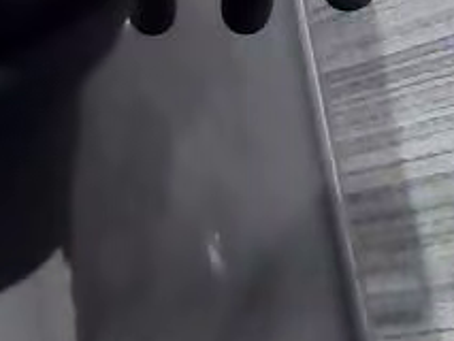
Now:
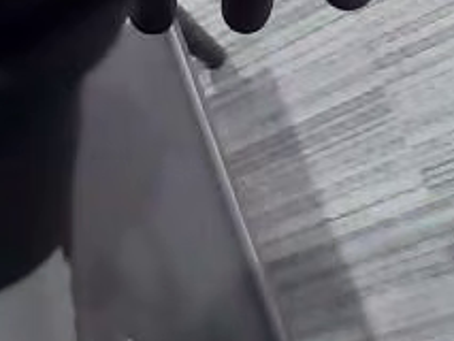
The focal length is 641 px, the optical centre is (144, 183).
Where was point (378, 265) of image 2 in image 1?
[448, 214]
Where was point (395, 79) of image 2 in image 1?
out of view
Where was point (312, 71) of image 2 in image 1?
out of view
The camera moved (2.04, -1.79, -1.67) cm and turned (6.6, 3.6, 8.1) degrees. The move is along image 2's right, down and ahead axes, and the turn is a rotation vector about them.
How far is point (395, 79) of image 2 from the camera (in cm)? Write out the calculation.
Same point in image 1: out of view, so can't triangulate
Estimated depth ≈ 58.6 cm
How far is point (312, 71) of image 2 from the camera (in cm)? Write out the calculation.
Same point in image 1: out of view, so can't triangulate
Estimated depth ≈ 62.1 cm
